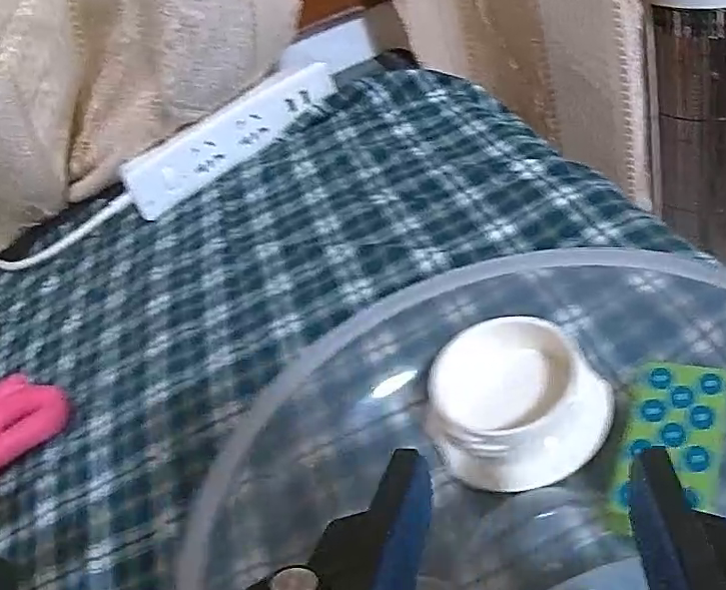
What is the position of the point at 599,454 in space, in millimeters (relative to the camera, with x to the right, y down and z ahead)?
(76, 53, 188)

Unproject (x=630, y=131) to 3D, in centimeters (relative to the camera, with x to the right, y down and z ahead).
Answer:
(22.9, -14.7, 49.3)

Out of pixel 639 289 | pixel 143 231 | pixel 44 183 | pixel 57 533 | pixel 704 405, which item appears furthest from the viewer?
pixel 44 183

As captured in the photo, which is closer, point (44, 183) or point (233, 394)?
point (233, 394)

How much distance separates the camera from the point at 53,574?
238 mm

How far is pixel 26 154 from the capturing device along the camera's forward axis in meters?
0.461

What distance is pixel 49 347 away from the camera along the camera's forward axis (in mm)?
385

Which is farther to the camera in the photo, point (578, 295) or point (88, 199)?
point (88, 199)

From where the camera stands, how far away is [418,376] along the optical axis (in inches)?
9.54

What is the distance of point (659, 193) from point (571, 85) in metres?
0.165

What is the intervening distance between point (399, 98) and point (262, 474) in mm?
340

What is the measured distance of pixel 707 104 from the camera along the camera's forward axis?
50.0cm

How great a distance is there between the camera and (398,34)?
570 millimetres

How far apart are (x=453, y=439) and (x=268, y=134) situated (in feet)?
1.151

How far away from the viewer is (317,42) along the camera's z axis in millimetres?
551

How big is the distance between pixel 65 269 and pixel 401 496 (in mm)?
444

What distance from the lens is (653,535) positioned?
8.8 cm

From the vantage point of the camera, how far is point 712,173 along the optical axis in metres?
0.558

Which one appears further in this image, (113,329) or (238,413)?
(113,329)

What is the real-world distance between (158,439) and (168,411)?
17mm

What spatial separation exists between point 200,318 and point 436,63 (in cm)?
34.0

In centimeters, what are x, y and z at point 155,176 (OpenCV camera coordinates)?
(-16.3, -8.8, 45.2)

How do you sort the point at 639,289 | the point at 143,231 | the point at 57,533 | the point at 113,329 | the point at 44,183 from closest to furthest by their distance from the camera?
1. the point at 639,289
2. the point at 57,533
3. the point at 113,329
4. the point at 143,231
5. the point at 44,183
